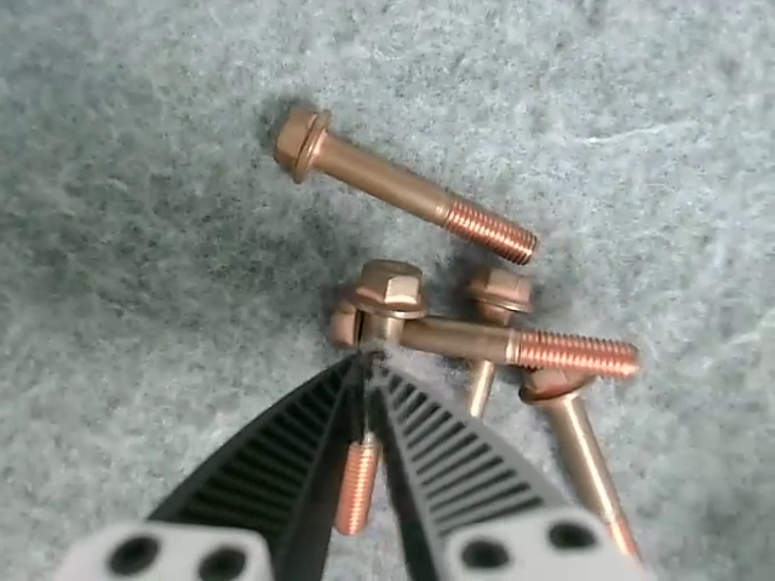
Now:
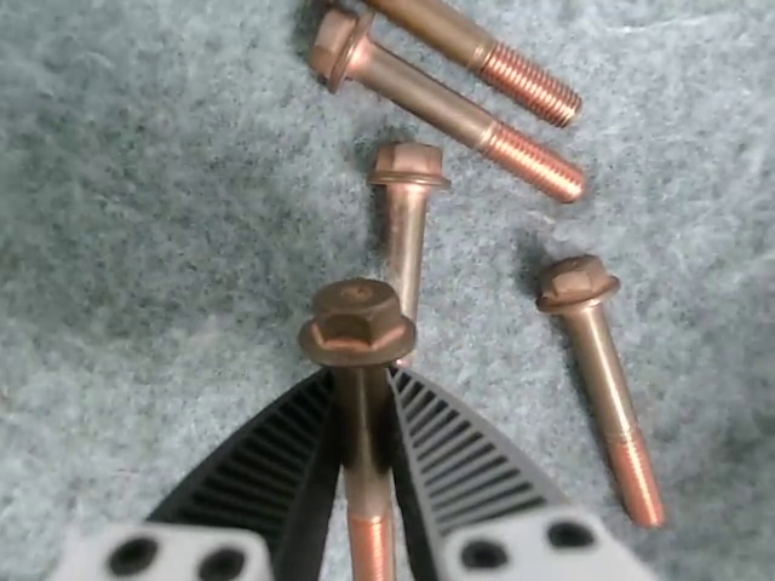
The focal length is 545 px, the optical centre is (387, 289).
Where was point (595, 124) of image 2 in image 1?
[568, 224]
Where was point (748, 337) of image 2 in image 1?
[722, 416]
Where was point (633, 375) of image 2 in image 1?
[615, 456]
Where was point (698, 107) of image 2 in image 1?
[662, 205]
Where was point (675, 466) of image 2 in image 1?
[659, 542]
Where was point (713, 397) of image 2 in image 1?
[692, 474]
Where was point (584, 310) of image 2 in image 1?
[563, 401]
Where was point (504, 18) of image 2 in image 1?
[481, 133]
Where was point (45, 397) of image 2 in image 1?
[65, 492]
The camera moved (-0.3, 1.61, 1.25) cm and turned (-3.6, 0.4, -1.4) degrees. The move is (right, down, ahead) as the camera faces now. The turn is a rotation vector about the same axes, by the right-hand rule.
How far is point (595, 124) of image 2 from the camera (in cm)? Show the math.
In image 1: (568, 224)
Lens distortion: small
Corrected for the turn = (568, 224) rotated by (3.6, -0.4, 1.4) degrees = (567, 194)
Shift in y = 194 - 124 = 70 px
Pixels from centre = 194 - 289 = -95 px
Depth = (focal length * move down - pixels from centre * move ahead) / shift = (545 * 1.61 - (-95) * 1.25) / 70 = (877.45 - (-118.75)) / 70 = 996.2 / 70 = 14.2 cm
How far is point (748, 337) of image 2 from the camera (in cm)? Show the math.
In image 1: (722, 416)
Lens distortion: small
Corrected for the turn = (722, 416) rotated by (3.6, -0.4, 1.4) degrees = (710, 388)
Shift in y = 388 - 337 = 51 px
Pixels from centre = 388 - 289 = 99 px
Depth = (focal length * move down - pixels from centre * move ahead) / shift = (545 * 1.61 - 99 * 1.25) / 51 = (877.45 - 123.75) / 51 = 753.7 / 51 = 14.8 cm
